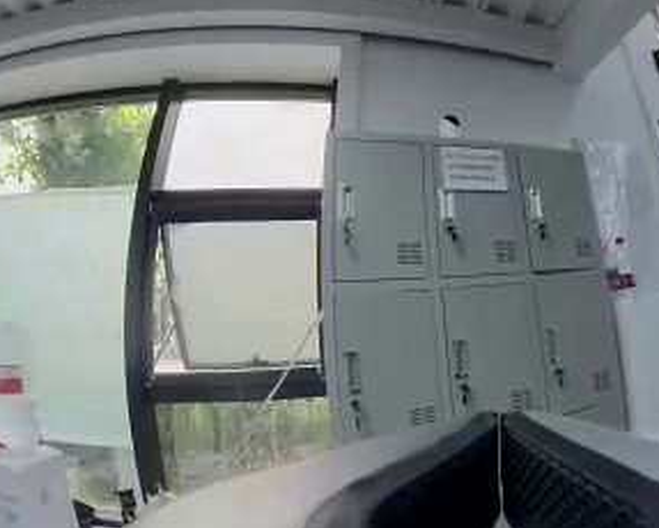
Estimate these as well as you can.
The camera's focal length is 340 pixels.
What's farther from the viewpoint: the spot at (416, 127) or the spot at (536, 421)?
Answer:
The spot at (416, 127)
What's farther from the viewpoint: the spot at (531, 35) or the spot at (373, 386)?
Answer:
The spot at (531, 35)
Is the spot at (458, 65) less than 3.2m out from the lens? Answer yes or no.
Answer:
Yes
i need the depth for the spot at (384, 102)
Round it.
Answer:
1.6m
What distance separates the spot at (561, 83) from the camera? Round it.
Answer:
1.5m
